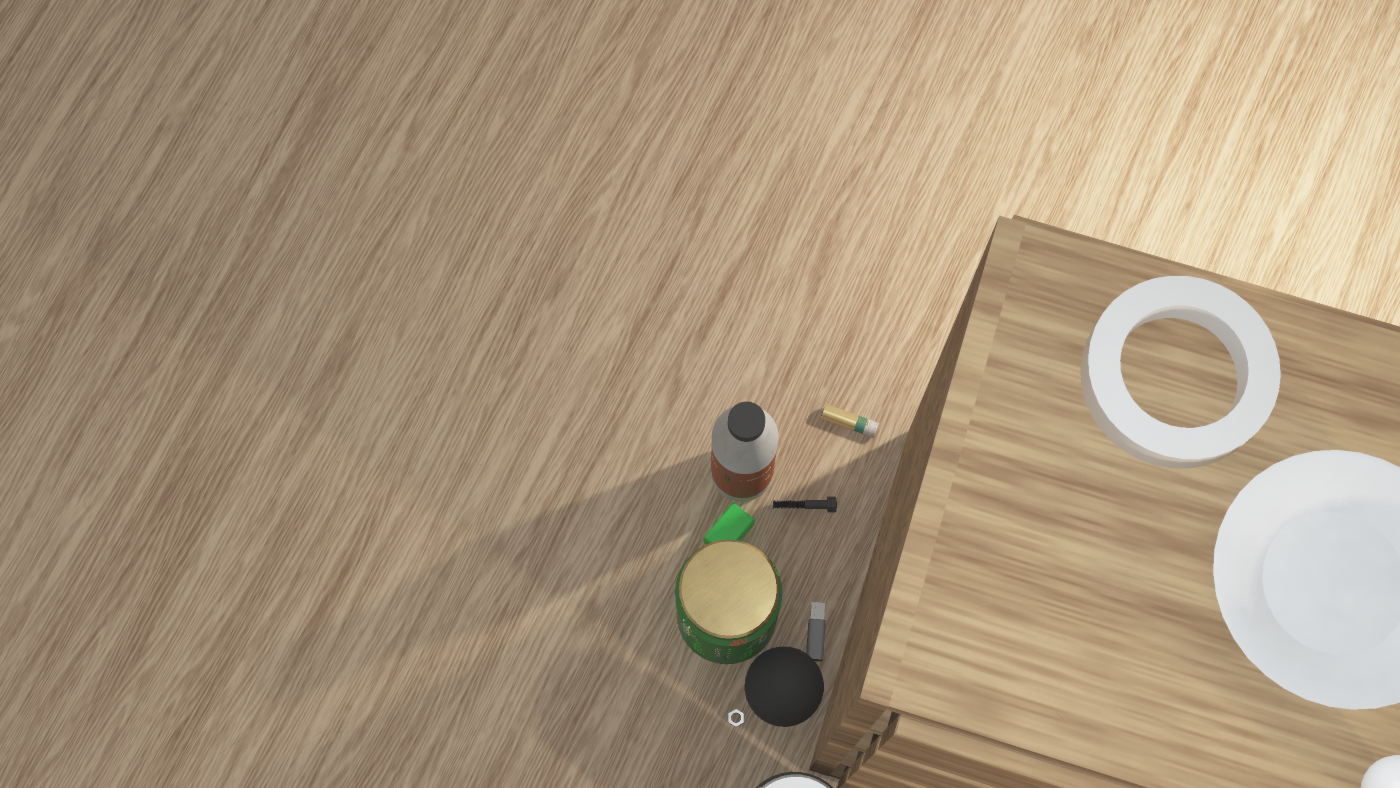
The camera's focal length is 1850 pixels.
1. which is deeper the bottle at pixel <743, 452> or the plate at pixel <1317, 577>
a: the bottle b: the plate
a: the bottle
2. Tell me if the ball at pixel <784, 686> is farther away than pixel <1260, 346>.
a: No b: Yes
b: Yes
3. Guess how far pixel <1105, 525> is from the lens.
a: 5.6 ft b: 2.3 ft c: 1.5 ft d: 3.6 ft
d: 3.6 ft
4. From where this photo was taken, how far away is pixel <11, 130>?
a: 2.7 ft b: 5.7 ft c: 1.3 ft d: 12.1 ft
b: 5.7 ft
